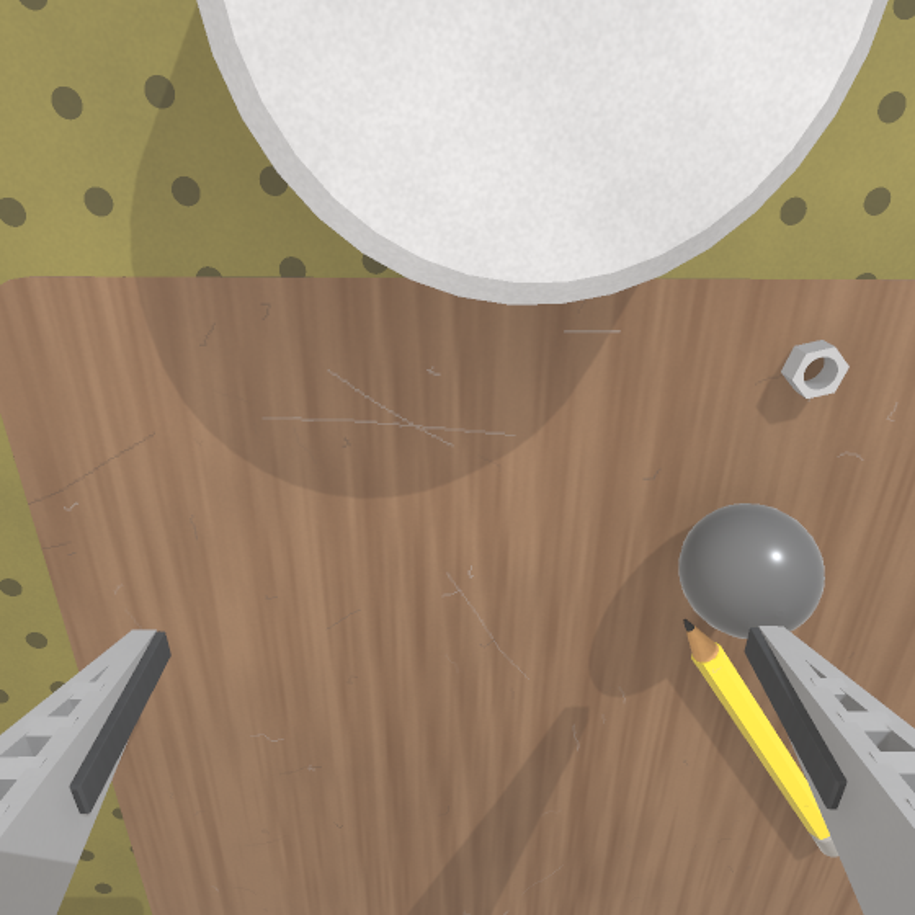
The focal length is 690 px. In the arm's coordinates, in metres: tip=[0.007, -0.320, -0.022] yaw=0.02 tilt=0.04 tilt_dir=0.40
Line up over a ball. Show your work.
Ball: pixel (750, 569)
Going straight down, the gripper lands at: (451, 547)
Gap right in the image ≈ 0.056 m
Gap up in the image ≈ 0.010 m (measured in the arm's xy plane; from this camera angle, the point appears below the landing spot)
Image right, in the arm's axes = (cos(yaw), sin(yaw)) = (cos(0.02), sin(0.02)) = (1.000, 0.020)
Image up, in the arm's axes = (-sin(yaw), cos(yaw)) = (-0.020, 1.000)
Move = gap right × image right + gap up × image up = 0.056 × (1.000, 0.020) + 0.010 × (-0.020, 1.000) = (0.056, 0.011) m
Goal = tip + move = (0.007, -0.320) + (0.056, 0.011) = (0.063, -0.309) m
Distance to move = √(0.056² + 0.011²) = 0.057 m
Lined up to begin with (within 0.02 m)? 0.057 ≥ 0.02, so no
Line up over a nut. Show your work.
Nut: pixel (824, 378)
Going straight down, the gripper lands at: (451, 547)
Gap right in the image ≈ 0.075 m
Gap up in the image ≈ 0.040 m
Image right, in the arm's axes = (cos(yaw), sin(yaw)) = (cos(0.02), sin(0.02)) = (1.000, 0.020)
Image up, in the arm's axes = (-sin(yaw), cos(yaw)) = (-0.020, 1.000)
Move = gap right × image right + gap up × image up = 0.075 × (1.000, 0.020) + 0.040 × (-0.020, 1.000) = (0.074, 0.042) m
Goal = tip + move = (0.007, -0.320) + (0.074, 0.042) = (0.081, -0.278) m
Distance to move = √(0.074² + 0.042²) = 0.085 m
Lined up to begin with (within 0.02 m)? 0.085 ≥ 0.02, so no
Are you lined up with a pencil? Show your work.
Pencil: pixel (758, 732)
Going straight down, the gripper lands at: (451, 547)
Gap right in the image ≈ 0.078 m
Gap up in the image ≈ -0.054 m
Image right, in the arm's axes = (cos(yaw), sin(yaw)) = (cos(0.02), sin(0.02)) = (1.000, 0.020)
Image up, in the arm's axes = (-sin(yaw), cos(yaw)) = (-0.020, 1.000)
Move = gap right × image right + gap up × image up = 0.078 × (1.000, 0.020) + (-0.054) × (-0.020, 1.000) = (0.079, -0.052) m
Goal = tip + move = (0.007, -0.320) + (0.079, -0.052) = (0.086, -0.372) m
Distance to move = √(0.079² + (-0.052)²) = 0.095 m
Lined up (within 0.02 m)? 0.095 ≥ 0.02, so no
